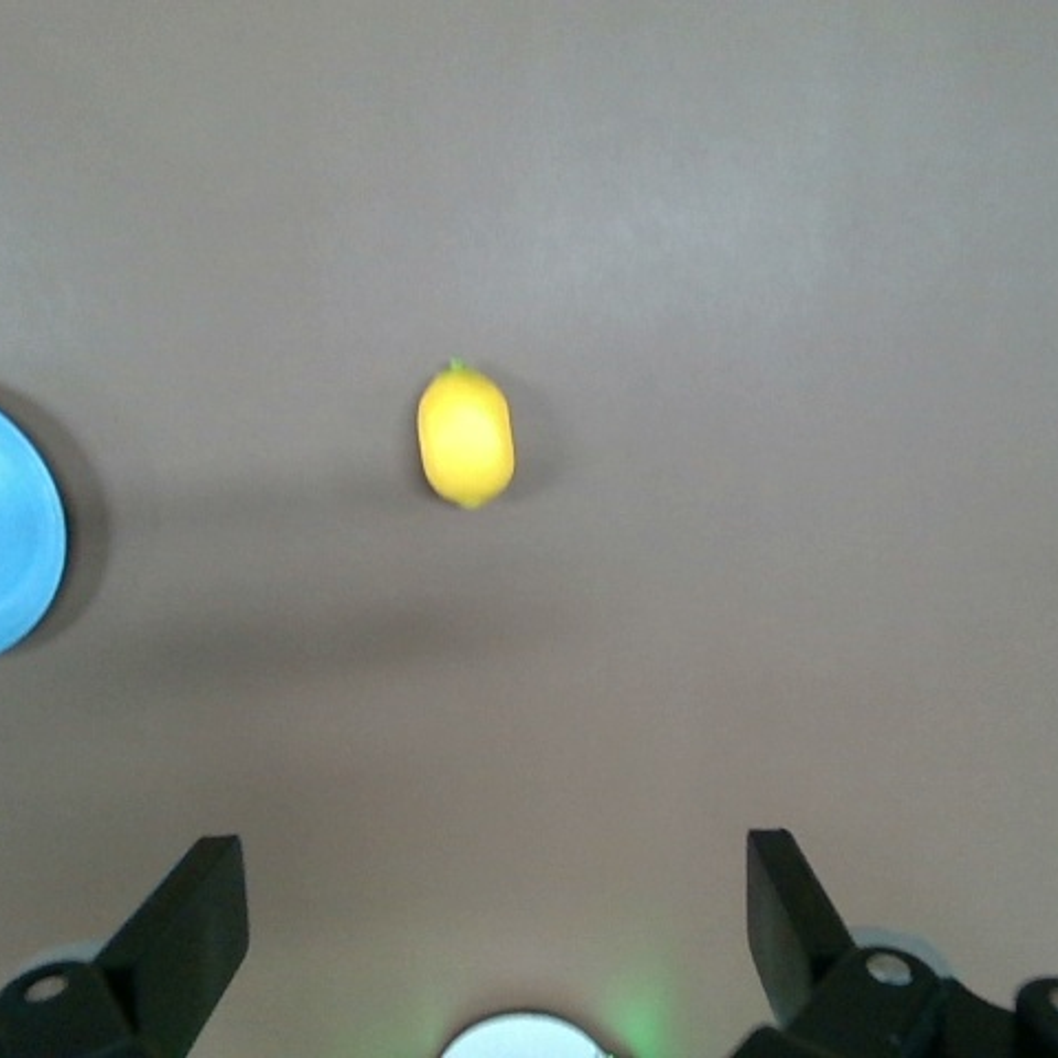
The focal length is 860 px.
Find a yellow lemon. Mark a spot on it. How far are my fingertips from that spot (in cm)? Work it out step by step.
Where the fingertips would meet: pixel (497, 843), depth: about 16.4 cm
Yellow lemon: pixel (463, 413), depth: about 52.0 cm
Forward = object depth - fingertip depth = 52.0 - 16.4 = 35.6 cm
Right of the fingertips: about -4.4 cm
Down from the fingertips: about -13.2 cm
Straight-line distance = sqrt(forward^2 + right^2 + down^2) = sqrt(35.6^2 + (-4.4)^2 + (-13.2)^2) = 38.2 cm
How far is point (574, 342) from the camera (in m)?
0.569
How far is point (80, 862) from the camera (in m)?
0.638
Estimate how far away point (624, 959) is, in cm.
67.4
